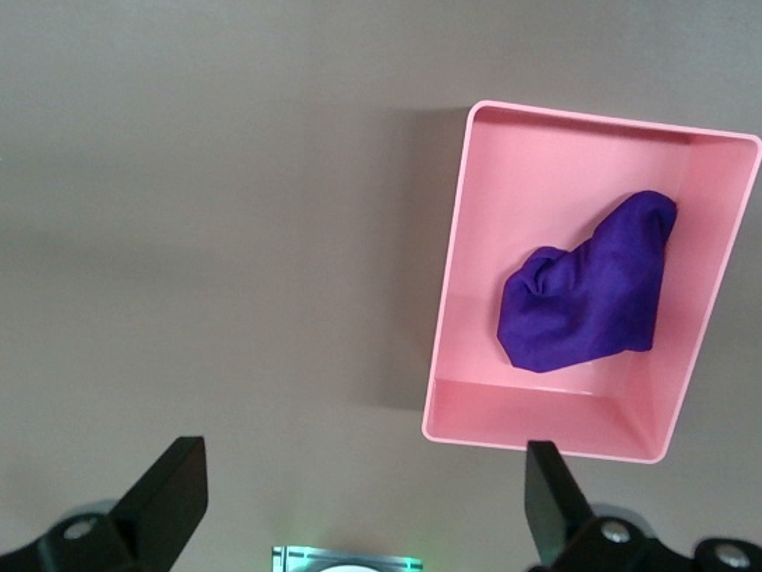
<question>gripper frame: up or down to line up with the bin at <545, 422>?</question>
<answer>down</answer>
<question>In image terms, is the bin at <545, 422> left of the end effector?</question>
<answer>No</answer>
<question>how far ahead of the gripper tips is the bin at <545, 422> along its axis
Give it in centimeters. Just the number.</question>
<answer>38.6</answer>
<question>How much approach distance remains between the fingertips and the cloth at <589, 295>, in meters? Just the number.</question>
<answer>0.370</answer>
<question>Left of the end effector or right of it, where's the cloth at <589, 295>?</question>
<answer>right</answer>
